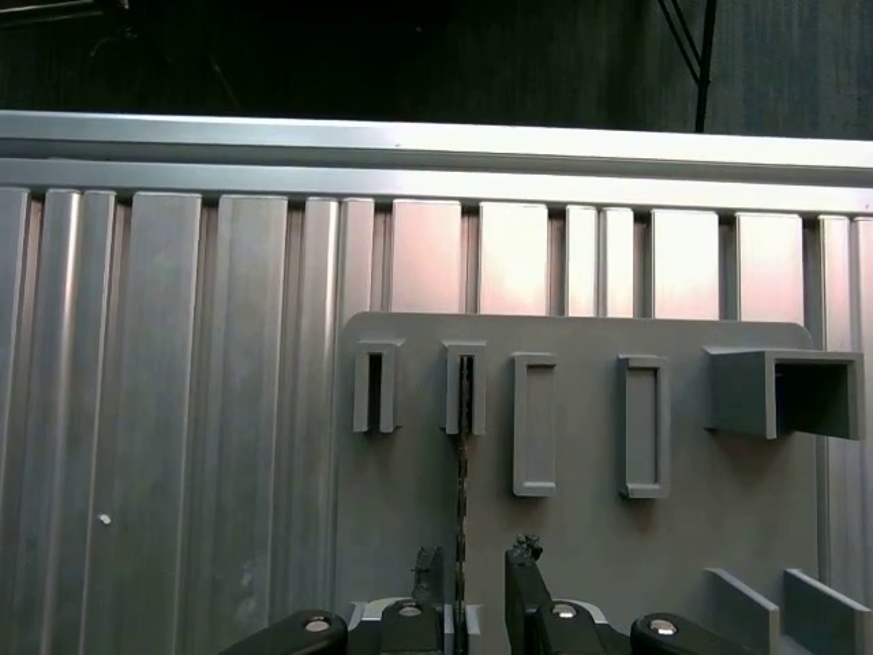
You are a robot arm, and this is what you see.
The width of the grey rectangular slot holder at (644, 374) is 21 mm.
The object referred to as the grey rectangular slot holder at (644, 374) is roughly 59 mm long.
